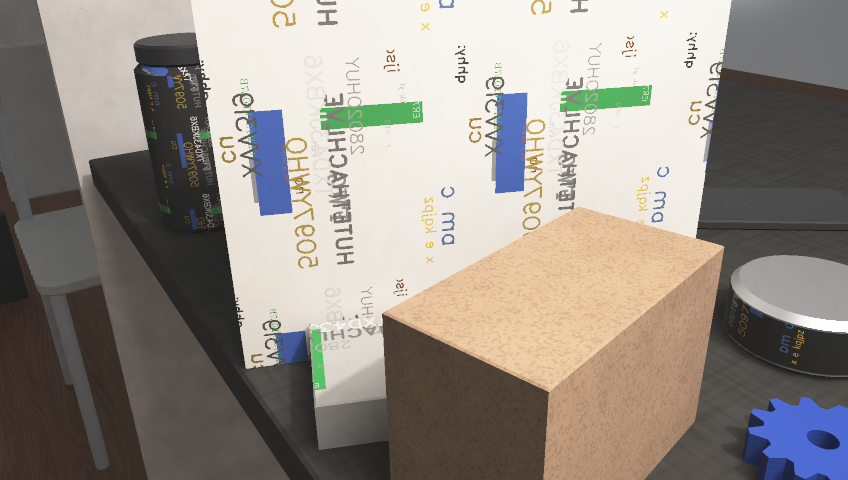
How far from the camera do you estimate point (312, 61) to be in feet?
1.095

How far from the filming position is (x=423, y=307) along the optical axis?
0.263m

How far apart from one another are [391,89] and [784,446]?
0.781 feet

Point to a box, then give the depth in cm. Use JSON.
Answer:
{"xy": [553, 356], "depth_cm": 23.2}

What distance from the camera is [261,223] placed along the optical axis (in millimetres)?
361

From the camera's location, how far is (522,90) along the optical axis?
360 millimetres

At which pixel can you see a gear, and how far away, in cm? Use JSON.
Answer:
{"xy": [798, 441], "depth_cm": 30.8}

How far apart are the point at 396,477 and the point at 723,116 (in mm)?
712

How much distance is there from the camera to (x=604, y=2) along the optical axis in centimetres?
35.1

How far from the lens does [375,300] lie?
0.392 metres

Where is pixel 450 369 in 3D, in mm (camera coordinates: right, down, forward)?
(9, 44, 245)

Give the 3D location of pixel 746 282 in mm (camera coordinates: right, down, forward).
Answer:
(181, 24, 400)

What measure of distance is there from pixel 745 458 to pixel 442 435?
0.496 feet

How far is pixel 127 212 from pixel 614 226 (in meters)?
0.445

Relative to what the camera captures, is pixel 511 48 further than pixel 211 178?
No

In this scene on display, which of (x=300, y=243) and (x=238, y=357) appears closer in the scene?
(x=300, y=243)

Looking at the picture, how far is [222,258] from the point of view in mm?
523

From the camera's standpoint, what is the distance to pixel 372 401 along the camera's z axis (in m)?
0.326

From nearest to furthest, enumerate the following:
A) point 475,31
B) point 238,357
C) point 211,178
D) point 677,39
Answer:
point 475,31 < point 677,39 < point 238,357 < point 211,178
